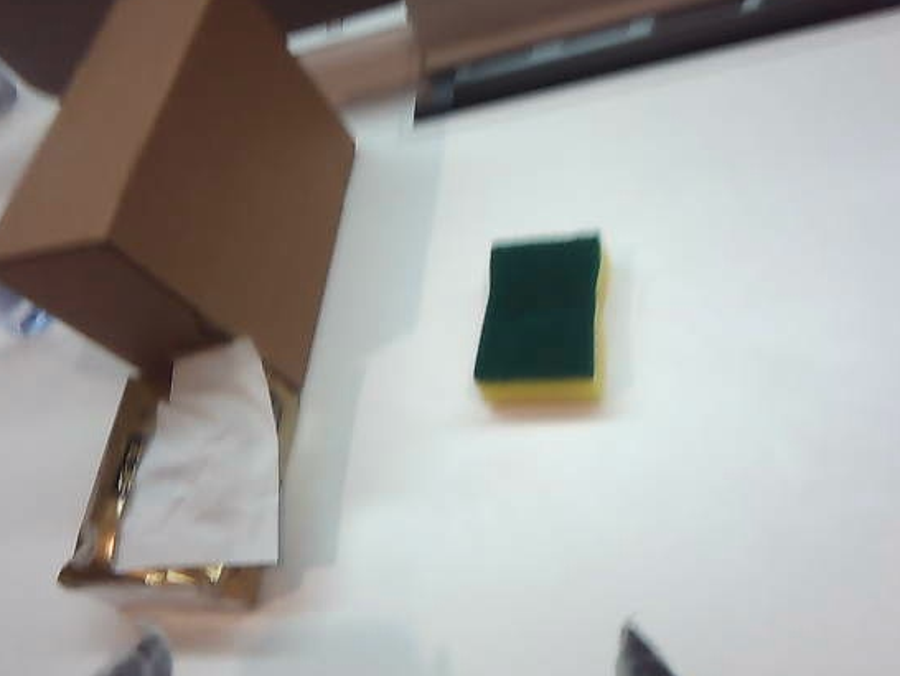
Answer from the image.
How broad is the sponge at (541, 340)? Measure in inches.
2.7 in
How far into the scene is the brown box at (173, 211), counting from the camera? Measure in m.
0.407 m
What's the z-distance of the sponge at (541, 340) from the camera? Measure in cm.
42.8 cm
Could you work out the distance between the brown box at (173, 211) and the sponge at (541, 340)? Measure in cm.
21.4 cm
